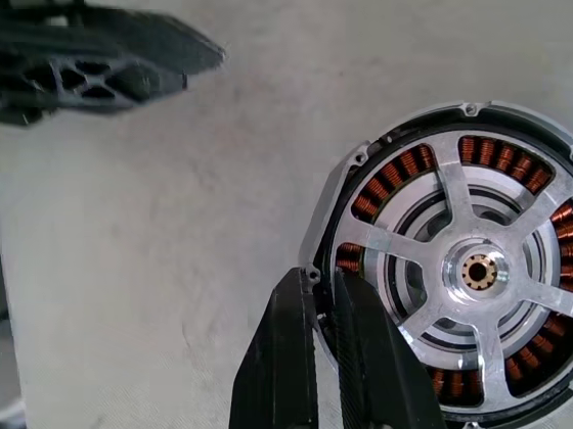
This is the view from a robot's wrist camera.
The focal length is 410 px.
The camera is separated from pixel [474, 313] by 3.7 in.
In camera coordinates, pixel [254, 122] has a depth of 8.0 in.
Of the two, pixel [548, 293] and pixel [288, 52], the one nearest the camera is pixel [548, 293].
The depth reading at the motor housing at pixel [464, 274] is 3.8 in.
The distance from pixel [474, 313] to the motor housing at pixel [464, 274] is 0.4 in.
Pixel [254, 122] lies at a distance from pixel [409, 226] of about 4.7 in.
